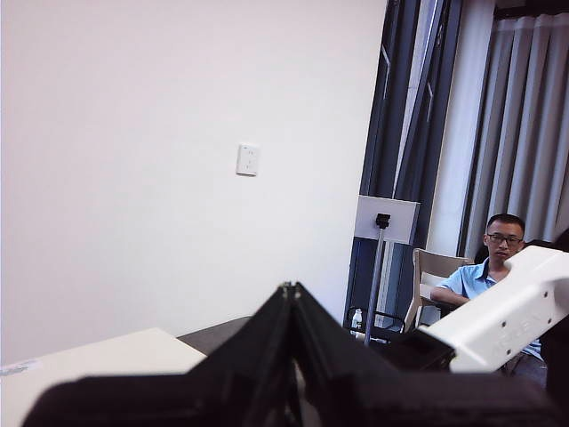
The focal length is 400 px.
Question: Which is further into the scene, the point at <236, 385> or the point at <532, 37>? Use a full sentence.
Answer: Of the point at <236, 385> and the point at <532, 37>, the more distant from the viewpoint is the point at <532, 37>.

Question: If you measured from the camera, would the point at <330, 59> or the point at <235, 135> be closer? Use a full sentence.
Answer: In the depth comparison of the point at <330, 59> and the point at <235, 135>, the closer one is the point at <235, 135>.

Question: What's the length of the vector from the point at <237, 50> to the point at <244, 151>? Reply in plain English.
Answer: Straight-line distance, the point at <237, 50> to the point at <244, 151>: 284 millimetres.

Question: which of the point at <140, 226> and the point at <237, 50> does the camera see from farther away
Use a full sentence.
Answer: Between the point at <140, 226> and the point at <237, 50>, the one lying at greater depth is the point at <237, 50>.

